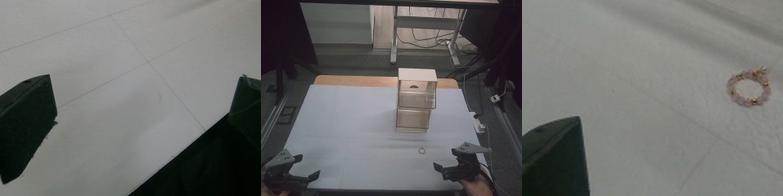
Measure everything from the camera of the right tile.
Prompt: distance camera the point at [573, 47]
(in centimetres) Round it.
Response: 28 centimetres

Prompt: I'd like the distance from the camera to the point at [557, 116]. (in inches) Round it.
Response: 10 inches

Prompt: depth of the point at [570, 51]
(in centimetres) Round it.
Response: 28 centimetres

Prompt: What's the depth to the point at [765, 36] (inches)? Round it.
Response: 9 inches

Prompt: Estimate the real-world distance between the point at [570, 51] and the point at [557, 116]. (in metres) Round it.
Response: 0.06 metres

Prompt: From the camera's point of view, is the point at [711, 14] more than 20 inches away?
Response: no

